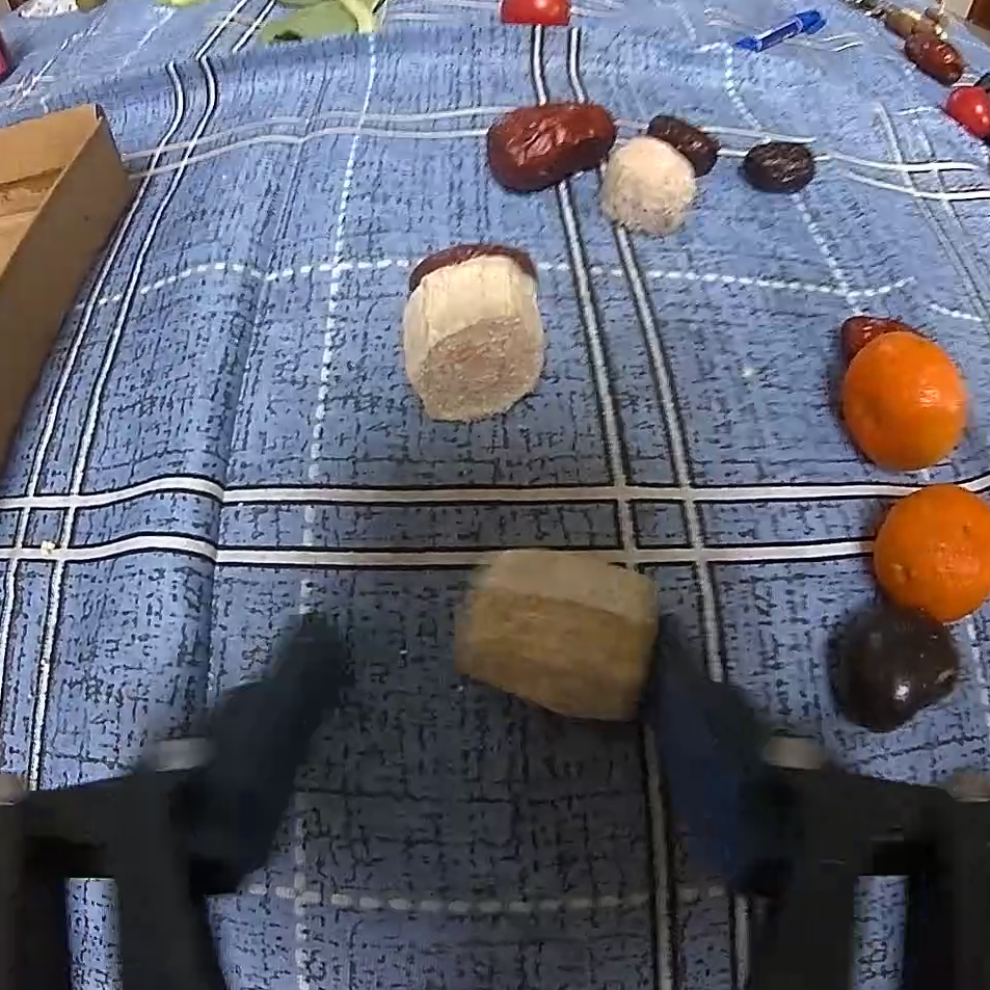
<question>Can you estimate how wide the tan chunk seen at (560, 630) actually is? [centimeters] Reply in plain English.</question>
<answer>From the image, the width of the tan chunk seen at (560, 630) is estimated at 3.2 cm.</answer>
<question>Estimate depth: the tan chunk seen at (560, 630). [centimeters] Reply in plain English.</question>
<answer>The range from the camera to the tan chunk seen at (560, 630) is 10.1 cm.</answer>
